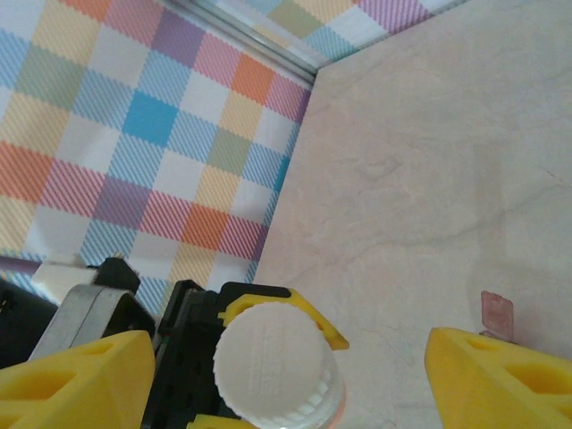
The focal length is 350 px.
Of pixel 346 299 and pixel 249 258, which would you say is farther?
pixel 249 258

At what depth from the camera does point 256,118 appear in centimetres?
80.6

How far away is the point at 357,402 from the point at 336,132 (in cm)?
44.9

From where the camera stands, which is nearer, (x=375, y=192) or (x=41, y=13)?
(x=375, y=192)

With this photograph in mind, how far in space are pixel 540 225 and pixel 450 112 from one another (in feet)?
0.63

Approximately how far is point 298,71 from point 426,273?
59.6 cm

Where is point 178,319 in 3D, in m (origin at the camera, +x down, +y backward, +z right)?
(0.063, -0.212, -0.063)

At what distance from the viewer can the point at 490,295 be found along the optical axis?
303 millimetres

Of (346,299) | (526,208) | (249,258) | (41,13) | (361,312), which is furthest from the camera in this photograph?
(249,258)

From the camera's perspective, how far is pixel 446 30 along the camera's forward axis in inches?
19.67

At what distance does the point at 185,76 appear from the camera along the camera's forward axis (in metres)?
0.72

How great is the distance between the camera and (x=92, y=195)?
2.150 feet

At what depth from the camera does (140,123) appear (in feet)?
2.25

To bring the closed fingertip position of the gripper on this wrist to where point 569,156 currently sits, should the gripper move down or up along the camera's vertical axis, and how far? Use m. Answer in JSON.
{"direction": "up", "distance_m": 0.090}

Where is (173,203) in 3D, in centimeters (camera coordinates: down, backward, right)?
(-2.6, -73.0, -22.5)

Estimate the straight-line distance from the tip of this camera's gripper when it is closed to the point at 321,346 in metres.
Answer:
0.03

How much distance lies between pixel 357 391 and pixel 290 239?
1.023ft

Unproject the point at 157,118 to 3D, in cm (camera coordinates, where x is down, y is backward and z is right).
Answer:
(-19.5, -70.0, -24.8)

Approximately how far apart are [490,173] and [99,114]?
64.4cm

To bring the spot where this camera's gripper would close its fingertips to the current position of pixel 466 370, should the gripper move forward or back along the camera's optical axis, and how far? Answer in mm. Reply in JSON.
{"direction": "back", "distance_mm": 19}

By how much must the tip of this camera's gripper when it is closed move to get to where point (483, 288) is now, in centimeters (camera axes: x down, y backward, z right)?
(3.8, -26.0, 20.3)

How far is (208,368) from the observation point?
0.672 feet

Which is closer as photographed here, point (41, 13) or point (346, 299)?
point (346, 299)

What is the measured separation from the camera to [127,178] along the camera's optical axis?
2.238ft

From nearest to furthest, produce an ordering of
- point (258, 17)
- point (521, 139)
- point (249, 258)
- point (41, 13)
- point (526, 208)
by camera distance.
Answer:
point (526, 208) < point (521, 139) < point (41, 13) < point (258, 17) < point (249, 258)

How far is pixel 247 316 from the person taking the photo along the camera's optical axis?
13.1 centimetres

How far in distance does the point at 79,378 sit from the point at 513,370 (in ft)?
0.28
